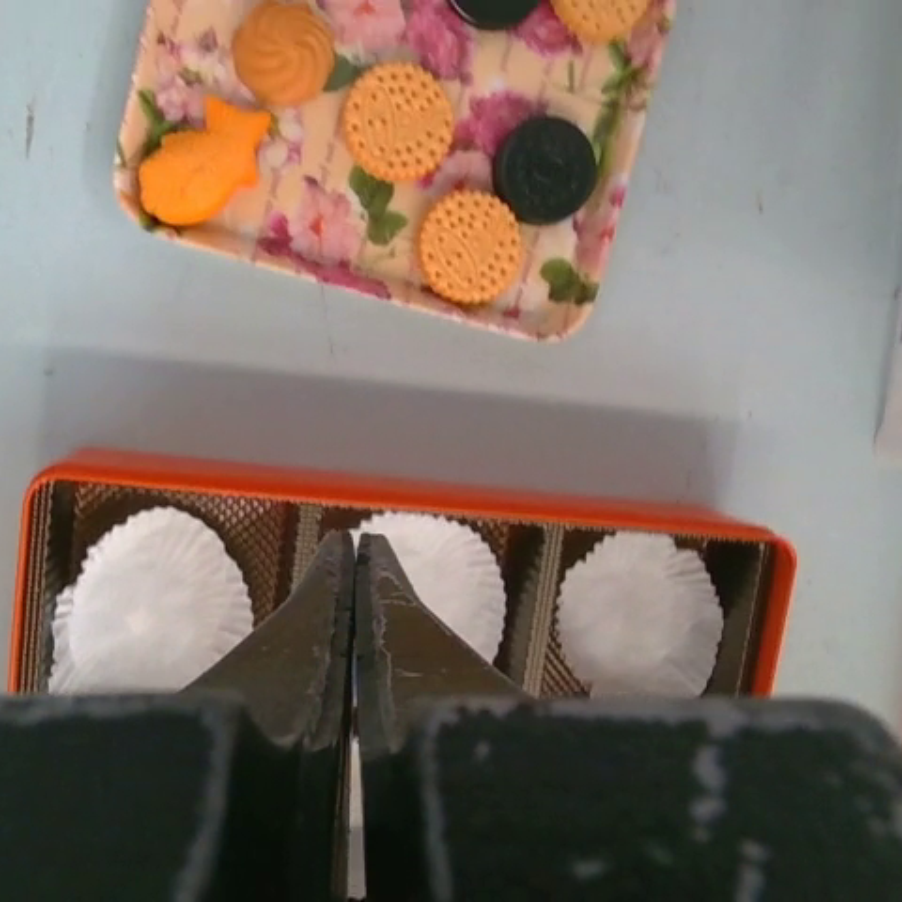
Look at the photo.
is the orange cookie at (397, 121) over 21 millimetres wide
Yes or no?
Yes
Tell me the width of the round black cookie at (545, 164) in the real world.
45 millimetres
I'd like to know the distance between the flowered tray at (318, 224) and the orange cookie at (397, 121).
54 millimetres
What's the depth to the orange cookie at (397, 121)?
339 millimetres
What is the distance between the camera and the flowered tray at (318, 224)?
351 millimetres
